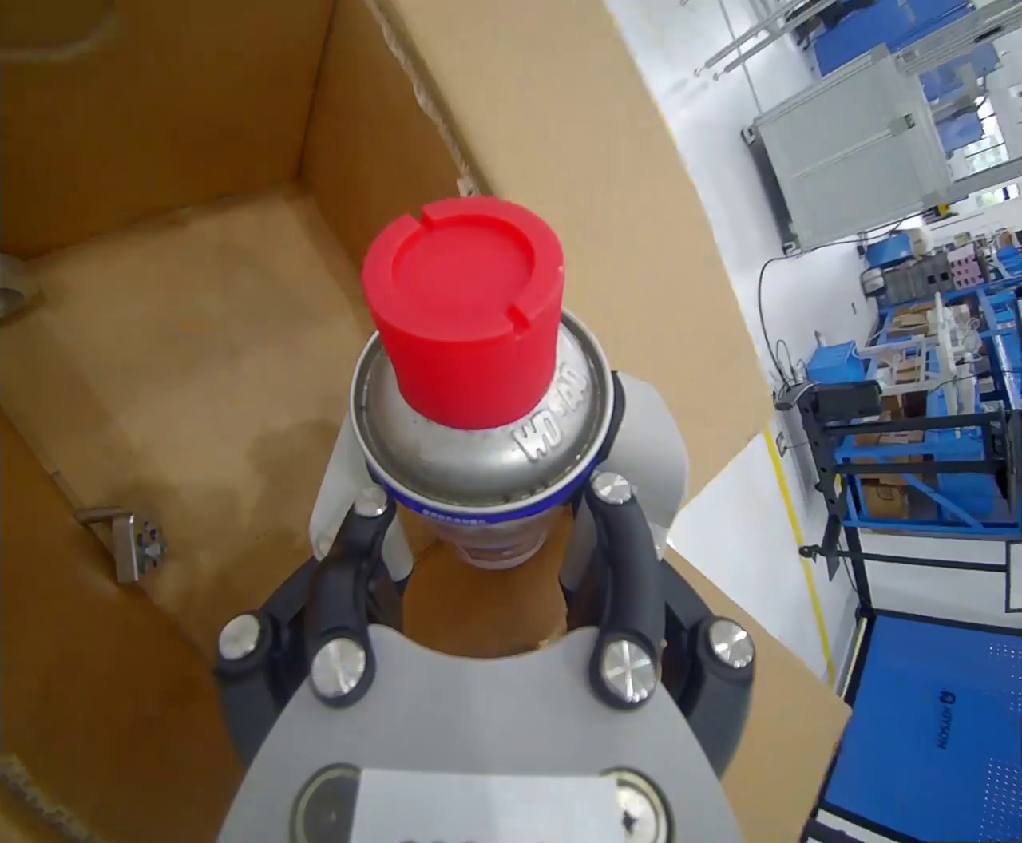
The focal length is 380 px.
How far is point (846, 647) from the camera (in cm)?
234.9
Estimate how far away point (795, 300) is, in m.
2.47
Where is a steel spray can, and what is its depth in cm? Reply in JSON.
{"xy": [479, 457], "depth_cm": 8.2}
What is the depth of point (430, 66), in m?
0.15
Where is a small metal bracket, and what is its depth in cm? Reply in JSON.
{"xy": [132, 541], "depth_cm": 19.9}
